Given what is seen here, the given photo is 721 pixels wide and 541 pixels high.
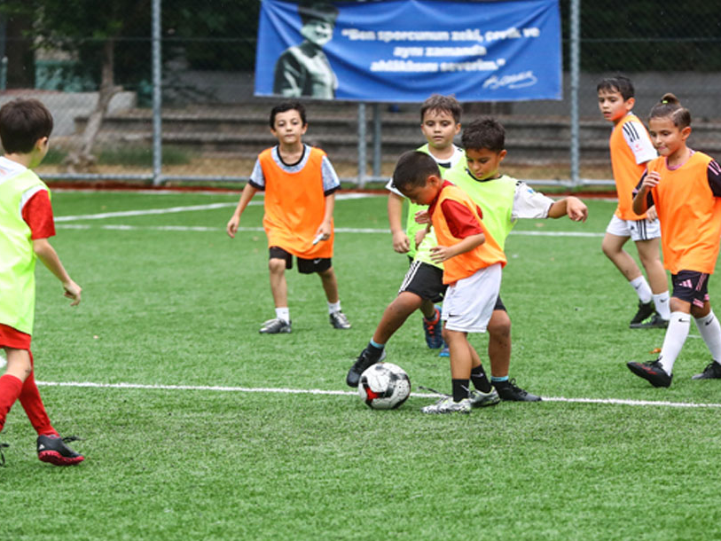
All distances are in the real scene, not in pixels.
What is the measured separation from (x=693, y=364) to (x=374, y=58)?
68.0 ft

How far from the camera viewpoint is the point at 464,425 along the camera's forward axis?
10746mm

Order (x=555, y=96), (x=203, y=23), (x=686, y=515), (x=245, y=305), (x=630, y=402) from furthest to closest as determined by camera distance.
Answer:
(x=203, y=23), (x=555, y=96), (x=245, y=305), (x=630, y=402), (x=686, y=515)

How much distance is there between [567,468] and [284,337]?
6.50 metres

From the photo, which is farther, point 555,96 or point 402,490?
point 555,96

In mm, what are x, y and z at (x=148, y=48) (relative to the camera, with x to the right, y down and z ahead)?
(-3494, -3663, 40188)

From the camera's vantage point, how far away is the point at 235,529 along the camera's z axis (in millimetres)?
7887

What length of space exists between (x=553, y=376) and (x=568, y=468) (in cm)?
367

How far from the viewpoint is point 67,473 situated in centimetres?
934

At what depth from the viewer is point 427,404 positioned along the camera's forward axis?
11724 mm

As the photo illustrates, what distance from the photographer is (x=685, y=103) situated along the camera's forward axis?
4064 centimetres

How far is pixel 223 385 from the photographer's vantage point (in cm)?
1265

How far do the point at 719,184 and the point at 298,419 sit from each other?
8.51 ft

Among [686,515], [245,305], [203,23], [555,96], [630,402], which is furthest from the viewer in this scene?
[203,23]

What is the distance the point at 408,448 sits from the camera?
9.94 meters

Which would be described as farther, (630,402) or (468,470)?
(630,402)

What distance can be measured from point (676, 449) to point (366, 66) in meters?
24.5

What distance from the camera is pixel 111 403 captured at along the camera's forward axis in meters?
11.8

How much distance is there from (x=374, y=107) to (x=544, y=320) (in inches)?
799

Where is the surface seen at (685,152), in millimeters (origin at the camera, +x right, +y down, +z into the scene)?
(1659, -599, 12400)

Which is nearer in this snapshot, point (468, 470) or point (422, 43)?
point (468, 470)

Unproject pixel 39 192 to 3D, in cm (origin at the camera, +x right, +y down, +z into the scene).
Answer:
(-120, -29, 911)

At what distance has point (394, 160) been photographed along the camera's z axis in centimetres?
4115
